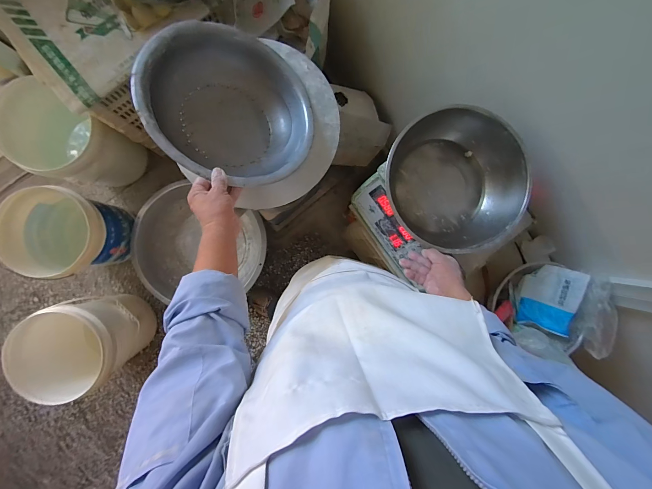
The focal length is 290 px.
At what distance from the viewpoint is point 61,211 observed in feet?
3.772

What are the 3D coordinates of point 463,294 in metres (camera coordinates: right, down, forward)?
(0.233, 0.085, 0.491)

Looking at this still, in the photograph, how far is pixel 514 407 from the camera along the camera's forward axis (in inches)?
8.24

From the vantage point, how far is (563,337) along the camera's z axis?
0.724 meters

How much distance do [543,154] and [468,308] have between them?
0.565 metres

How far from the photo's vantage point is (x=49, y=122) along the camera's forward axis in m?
1.103

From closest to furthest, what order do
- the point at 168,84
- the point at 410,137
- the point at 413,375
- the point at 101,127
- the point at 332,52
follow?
the point at 413,375 → the point at 168,84 → the point at 410,137 → the point at 101,127 → the point at 332,52

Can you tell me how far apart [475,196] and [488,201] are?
0.098 ft

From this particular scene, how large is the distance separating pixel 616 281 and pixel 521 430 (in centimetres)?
70.4

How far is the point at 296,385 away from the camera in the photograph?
0.225 meters

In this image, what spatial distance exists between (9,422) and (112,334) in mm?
897

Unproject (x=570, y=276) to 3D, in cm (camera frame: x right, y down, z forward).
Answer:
(57.6, 7.5, 68.0)

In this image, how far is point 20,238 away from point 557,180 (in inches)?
66.58

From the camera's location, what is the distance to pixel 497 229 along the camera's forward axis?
62.1 centimetres

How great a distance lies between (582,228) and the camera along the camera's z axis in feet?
2.199

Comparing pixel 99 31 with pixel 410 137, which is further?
pixel 99 31

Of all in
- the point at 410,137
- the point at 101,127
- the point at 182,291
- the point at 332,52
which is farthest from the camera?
the point at 332,52

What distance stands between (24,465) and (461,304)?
2.024 m

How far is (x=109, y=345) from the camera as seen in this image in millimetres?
967

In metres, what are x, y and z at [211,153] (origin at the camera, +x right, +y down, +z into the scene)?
(-0.225, -0.180, 0.569)

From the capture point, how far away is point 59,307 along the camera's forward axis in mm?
946

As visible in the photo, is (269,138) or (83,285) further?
(83,285)

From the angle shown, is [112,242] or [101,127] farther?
[112,242]
